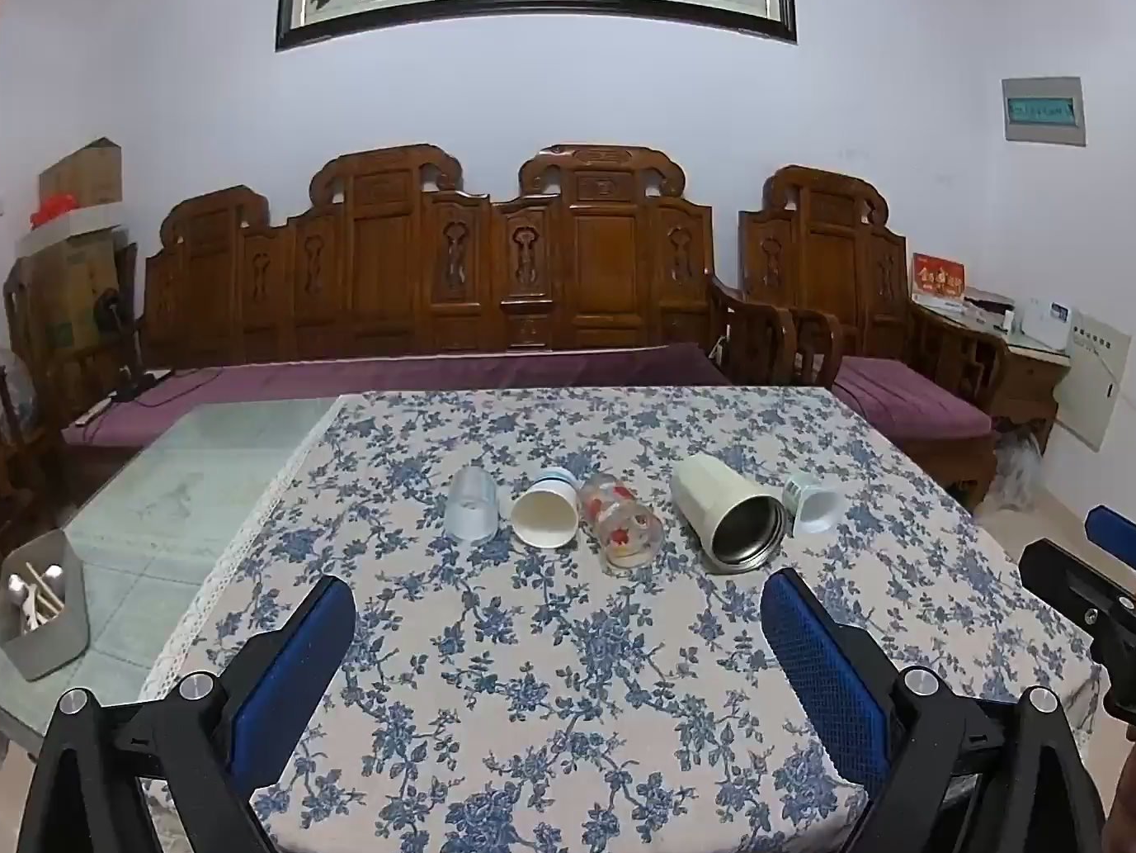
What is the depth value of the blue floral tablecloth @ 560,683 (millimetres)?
It's about 376 millimetres away.
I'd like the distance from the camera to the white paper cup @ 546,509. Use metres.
0.527 metres from the camera.
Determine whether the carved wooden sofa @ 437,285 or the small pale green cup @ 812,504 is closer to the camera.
The small pale green cup, by the look of it.
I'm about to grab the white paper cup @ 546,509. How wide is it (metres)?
Looks like 0.072 metres.
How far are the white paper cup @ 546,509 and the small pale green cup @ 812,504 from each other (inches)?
Straight line: 12.0 inches.
